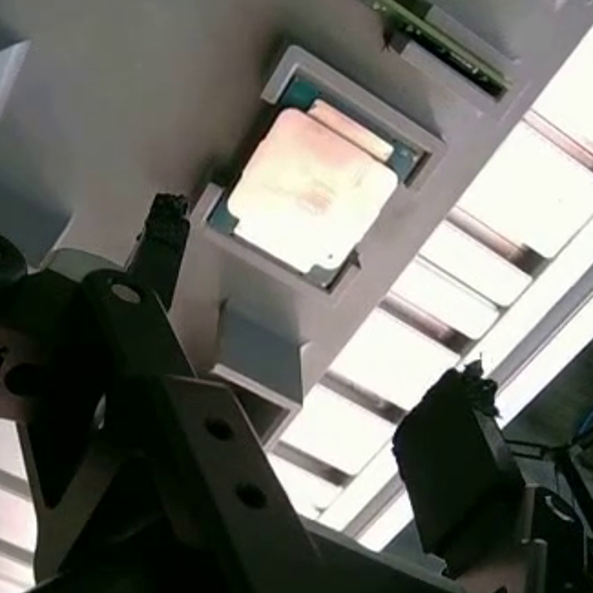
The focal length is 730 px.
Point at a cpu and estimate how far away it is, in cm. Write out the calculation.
Position in the image: (316, 187)
Edges: (271, 256), (354, 121)
Apparent size = sqrt((354 - 271)^2 + (256 - 121)^2) = 158 px
Actual size ≈ 4.9 cm
Depth = focal length * actual size / apparent size = 730 * 4.9 / 158 = 22.6 cm
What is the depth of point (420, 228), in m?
0.247
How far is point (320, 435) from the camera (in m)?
0.304
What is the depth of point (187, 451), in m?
0.082
